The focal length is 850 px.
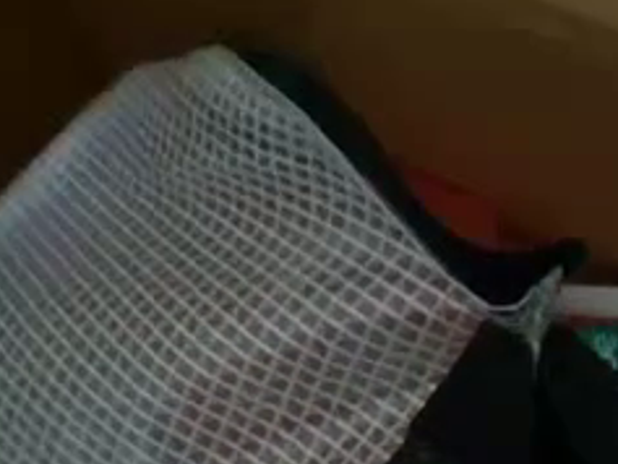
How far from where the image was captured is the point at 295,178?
138mm

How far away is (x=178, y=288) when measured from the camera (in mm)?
141

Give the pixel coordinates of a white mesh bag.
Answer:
(264,337)

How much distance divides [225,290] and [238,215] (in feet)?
0.04

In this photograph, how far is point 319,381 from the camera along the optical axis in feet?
0.42

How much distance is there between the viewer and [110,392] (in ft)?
0.45

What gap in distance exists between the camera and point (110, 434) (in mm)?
136

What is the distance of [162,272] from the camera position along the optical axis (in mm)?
143

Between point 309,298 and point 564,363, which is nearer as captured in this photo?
point 564,363

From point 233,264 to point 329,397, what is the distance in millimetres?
27

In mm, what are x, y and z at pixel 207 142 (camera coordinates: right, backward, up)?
(-16, -144, 15)

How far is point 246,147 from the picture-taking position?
0.14 metres

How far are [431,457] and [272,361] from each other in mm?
66

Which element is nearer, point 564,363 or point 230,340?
point 564,363

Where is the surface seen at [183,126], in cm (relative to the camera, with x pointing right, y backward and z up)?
(-2.0, -14.5, 1.8)

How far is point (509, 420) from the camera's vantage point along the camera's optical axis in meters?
0.07
